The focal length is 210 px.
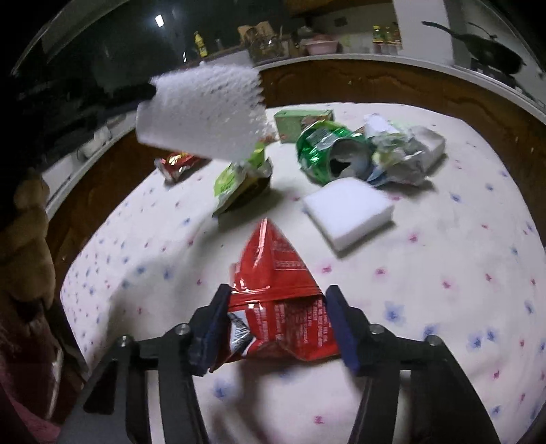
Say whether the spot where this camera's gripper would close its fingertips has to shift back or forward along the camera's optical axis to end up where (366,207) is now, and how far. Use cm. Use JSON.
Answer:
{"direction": "forward", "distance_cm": 2.4}

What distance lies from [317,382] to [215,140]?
0.612 feet

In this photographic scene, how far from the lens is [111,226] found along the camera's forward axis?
0.296 metres

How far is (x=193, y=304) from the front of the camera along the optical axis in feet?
0.517

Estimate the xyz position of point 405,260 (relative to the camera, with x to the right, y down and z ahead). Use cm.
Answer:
(9.6, 1.9, 13.6)

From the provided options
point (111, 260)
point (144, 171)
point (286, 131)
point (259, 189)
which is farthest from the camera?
point (144, 171)

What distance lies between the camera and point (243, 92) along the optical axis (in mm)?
142

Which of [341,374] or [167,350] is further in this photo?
[341,374]

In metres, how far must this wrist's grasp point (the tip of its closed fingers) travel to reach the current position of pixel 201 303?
0.070

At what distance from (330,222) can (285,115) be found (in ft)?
0.675

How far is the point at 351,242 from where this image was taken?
0.151m

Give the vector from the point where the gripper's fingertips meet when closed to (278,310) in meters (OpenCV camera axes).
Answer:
(0.000, -0.001, -0.035)

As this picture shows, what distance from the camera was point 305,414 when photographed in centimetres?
8.7

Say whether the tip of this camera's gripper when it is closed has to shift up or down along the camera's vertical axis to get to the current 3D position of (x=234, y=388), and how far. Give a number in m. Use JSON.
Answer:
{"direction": "down", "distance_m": 0.062}

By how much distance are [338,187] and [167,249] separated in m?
0.189

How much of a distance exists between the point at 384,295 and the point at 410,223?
0.239 ft

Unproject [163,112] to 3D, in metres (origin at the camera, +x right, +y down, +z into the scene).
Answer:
(-0.085, -0.092, 0.122)

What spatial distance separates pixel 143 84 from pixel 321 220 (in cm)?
18.1

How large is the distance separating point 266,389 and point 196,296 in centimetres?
9.5

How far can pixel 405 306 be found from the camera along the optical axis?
0.374 ft

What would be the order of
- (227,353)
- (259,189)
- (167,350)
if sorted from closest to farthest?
(167,350), (227,353), (259,189)

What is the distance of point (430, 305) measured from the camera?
4.24 inches

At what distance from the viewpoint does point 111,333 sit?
15.1cm

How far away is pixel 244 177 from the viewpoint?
19.6 centimetres

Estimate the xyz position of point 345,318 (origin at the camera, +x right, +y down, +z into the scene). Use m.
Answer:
(0.029, 0.036, 0.082)

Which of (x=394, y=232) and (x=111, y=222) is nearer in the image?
(x=394, y=232)

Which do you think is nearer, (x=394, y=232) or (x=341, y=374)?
(x=341, y=374)
